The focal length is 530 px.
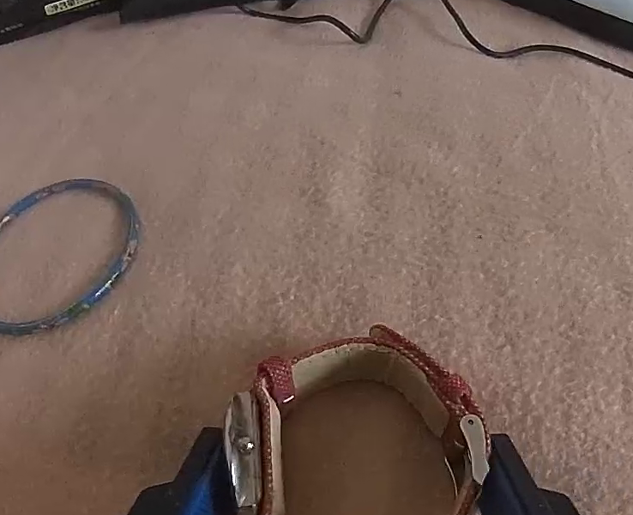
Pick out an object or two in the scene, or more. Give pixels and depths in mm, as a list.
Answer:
- red-strapped watch [358,469]: 118 mm

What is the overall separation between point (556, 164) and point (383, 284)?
9.3cm

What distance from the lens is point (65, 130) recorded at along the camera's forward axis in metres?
0.220

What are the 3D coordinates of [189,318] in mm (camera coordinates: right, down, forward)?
(-37, 17, 149)

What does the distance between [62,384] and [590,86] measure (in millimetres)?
260

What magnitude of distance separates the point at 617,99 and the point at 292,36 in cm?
17.0

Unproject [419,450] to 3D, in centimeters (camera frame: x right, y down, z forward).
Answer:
(2.5, 4.6, 12.0)

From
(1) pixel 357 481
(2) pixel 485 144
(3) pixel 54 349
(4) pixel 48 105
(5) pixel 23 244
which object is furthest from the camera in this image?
(4) pixel 48 105

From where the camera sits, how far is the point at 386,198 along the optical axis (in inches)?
7.00

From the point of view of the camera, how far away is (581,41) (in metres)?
0.263

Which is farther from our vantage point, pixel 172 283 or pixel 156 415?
pixel 172 283

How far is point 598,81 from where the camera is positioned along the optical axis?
0.233 metres

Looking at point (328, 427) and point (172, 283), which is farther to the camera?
point (172, 283)

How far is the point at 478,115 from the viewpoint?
0.691 feet

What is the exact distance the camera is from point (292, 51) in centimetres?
25.3

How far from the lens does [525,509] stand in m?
0.082

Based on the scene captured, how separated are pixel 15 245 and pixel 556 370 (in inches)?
7.34

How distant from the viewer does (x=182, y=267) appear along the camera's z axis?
0.532ft
